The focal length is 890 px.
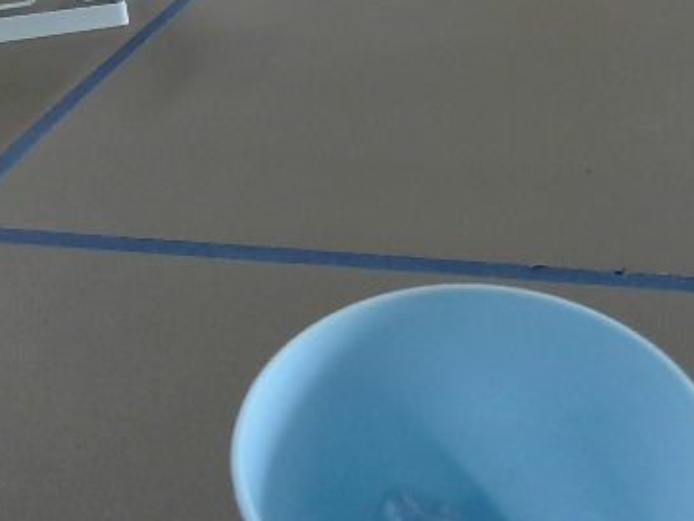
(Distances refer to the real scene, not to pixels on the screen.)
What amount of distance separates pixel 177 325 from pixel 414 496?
141 millimetres

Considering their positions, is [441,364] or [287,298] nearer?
[441,364]

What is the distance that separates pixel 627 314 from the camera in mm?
304

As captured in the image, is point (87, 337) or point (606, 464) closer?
point (606, 464)

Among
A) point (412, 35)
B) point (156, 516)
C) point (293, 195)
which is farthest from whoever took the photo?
point (412, 35)

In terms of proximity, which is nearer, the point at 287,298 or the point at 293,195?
the point at 287,298

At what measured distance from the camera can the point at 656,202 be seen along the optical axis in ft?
1.20

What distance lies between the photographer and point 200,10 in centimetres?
58.3

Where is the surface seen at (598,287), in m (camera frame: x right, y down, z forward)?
(0.091, 0.010, 0.318)

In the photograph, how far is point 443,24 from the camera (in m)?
0.55

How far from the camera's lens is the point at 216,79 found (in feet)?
1.60

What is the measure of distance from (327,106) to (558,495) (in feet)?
1.00

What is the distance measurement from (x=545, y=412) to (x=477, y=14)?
1.436 ft

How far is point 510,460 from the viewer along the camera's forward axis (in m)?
0.19

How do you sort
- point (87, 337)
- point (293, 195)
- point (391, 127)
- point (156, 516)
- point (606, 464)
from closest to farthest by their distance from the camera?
1. point (606, 464)
2. point (156, 516)
3. point (87, 337)
4. point (293, 195)
5. point (391, 127)

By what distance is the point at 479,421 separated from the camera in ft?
0.60

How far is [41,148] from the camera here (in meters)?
0.42

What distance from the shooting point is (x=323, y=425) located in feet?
0.57

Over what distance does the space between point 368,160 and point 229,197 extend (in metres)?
0.07

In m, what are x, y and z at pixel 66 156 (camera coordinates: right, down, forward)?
(-0.126, -0.047, 0.417)

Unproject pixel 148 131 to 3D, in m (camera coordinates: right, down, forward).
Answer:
(-0.094, -0.062, 0.436)

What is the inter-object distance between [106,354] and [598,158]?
0.756ft

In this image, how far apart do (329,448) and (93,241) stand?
0.21 metres
